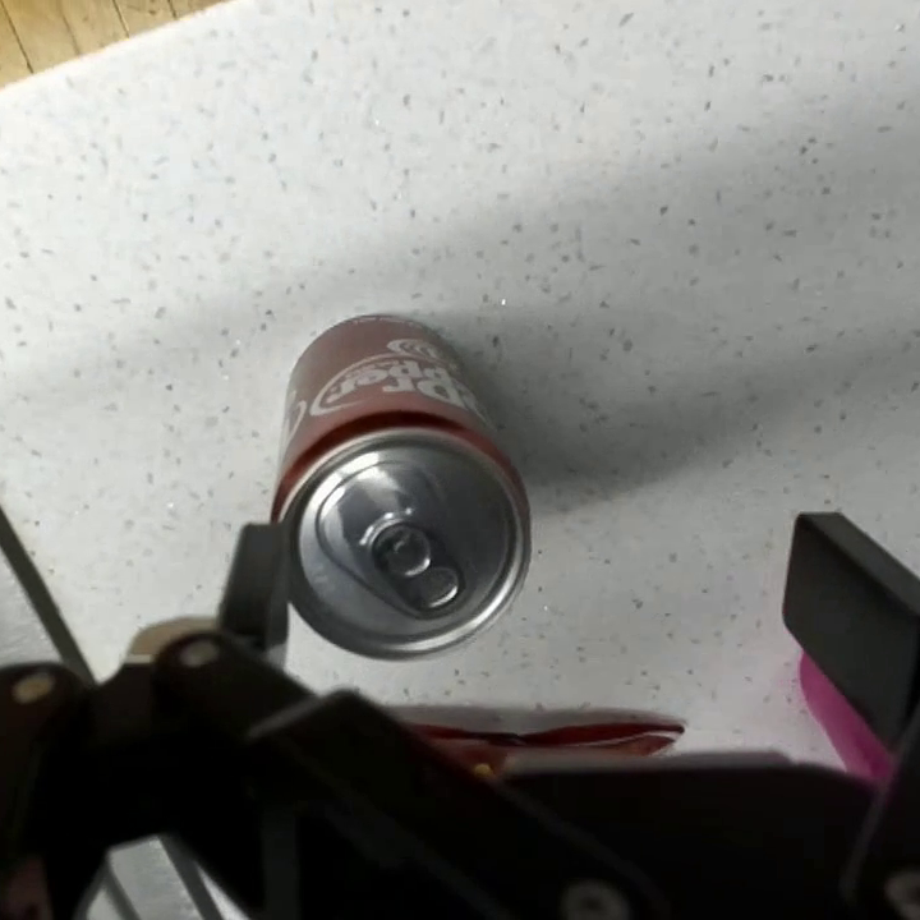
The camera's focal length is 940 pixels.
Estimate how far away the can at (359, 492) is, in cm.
19.1
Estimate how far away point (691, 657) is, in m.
0.325
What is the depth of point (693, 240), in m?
0.275
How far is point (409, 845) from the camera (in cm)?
8.0
